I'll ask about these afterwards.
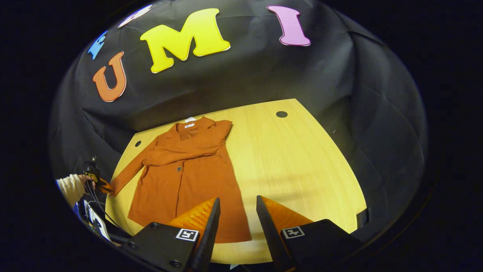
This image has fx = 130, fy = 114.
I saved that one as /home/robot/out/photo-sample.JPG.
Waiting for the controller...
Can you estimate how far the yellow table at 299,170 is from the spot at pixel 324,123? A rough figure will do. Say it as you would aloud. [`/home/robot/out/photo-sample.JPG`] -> Five hundred sixty-one millimetres.
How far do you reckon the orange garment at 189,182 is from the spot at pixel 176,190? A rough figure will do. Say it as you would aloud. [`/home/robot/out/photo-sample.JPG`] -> Fifty-seven millimetres.
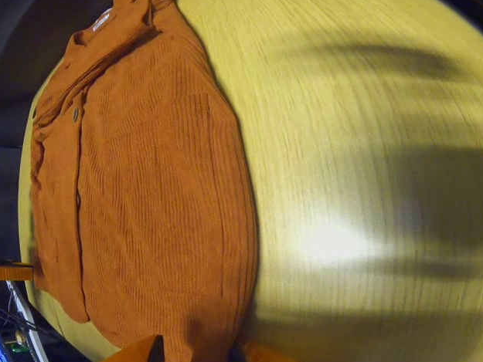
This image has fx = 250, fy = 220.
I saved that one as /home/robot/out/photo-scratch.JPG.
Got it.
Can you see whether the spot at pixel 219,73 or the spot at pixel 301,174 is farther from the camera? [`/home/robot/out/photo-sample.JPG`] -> The spot at pixel 219,73.
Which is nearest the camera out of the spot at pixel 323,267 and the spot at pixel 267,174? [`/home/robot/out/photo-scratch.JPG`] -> The spot at pixel 323,267.
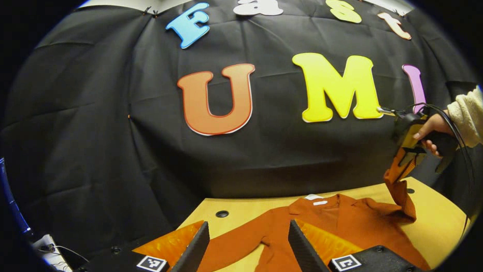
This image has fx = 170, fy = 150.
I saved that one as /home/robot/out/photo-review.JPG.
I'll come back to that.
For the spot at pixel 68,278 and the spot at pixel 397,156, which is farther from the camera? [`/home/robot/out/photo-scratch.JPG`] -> The spot at pixel 68,278.
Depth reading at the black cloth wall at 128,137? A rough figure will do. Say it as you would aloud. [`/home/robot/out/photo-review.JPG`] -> Six hundred fifteen millimetres.
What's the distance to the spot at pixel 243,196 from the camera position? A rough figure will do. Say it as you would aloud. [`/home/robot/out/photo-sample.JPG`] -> Three hundred twenty-one millimetres.
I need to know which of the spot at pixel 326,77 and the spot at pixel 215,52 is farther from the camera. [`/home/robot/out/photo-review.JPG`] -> The spot at pixel 215,52.
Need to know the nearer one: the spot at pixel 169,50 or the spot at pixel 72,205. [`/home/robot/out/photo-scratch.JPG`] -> The spot at pixel 169,50.
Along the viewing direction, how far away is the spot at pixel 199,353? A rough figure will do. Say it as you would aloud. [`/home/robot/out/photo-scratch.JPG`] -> One hundred ten millimetres.
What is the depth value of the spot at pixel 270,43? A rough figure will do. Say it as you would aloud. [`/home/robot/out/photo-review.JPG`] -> Five hundred twenty-nine millimetres.
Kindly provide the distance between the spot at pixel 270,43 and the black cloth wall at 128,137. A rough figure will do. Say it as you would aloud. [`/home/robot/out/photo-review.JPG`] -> Seven hundred nineteen millimetres.
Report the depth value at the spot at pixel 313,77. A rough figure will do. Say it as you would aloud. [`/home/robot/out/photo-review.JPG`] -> Four hundred ninety millimetres.
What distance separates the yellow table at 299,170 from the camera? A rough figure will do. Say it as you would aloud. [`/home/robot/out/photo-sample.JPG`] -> Three hundred fifty-one millimetres.
